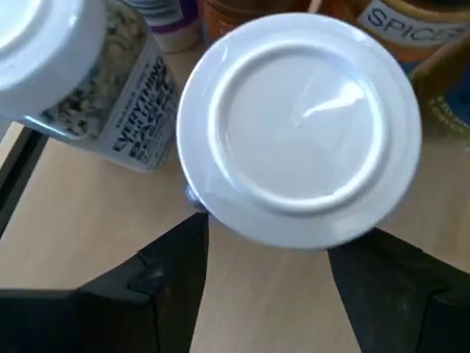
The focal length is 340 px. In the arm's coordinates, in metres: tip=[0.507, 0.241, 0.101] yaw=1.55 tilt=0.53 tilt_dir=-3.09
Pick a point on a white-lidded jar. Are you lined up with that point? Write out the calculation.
White-lidded jar: at (297, 134)
Where the gripper would land: (264, 227)
Error right in the image ≈ 0.004 m
Error up in the image ≈ 0.015 m
Image right, in the arm's axes = (cos(yaw), sin(yaw)) = (cos(1.55), sin(1.55)) = (0.021, 1.000)
Image up, in the arm's axes = (-sin(yaw), cos(yaw)) = (-1.000, 0.021)
Move = error right × image right + error up × image up = 0.004 × (0.021, 1.000) + 0.015 × (-1.000, 0.021) = (-0.015, 0.004) m
Goal = tip + move = (0.507, 0.241) + (-0.015, 0.004) = (0.492, 0.245) m
Length of the move = √((-0.015)² + 0.004²) = 0.016 m
Lined up (within 0.02 m)? 0.016 < 0.02, so yes
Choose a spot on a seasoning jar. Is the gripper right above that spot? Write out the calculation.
Seasoning jar: at (53, 61)
Where the gripper would land: (264, 227)
Error right in the image ≈ -0.042 m
Error up in the image ≈ 0.031 m
Image right, in the arm's axes = (cos(yaw), sin(yaw)) = (cos(1.55), sin(1.55)) = (0.021, 1.000)
Image up, in the arm's axes = (-sin(yaw), cos(yaw)) = (-1.000, 0.021)
Move = error right × image right + error up × image up = -0.042 × (0.021, 1.000) + 0.031 × (-1.000, 0.021) = (-0.032, -0.041) m
Goal = tip + move = (0.507, 0.241) + (-0.032, -0.041) = (0.475, 0.200) m
Length of the move = √((-0.032)² + (-0.041)²) = 0.052 m
Lined up (within 0.02 m)? 0.052 ≥ 0.02, so no
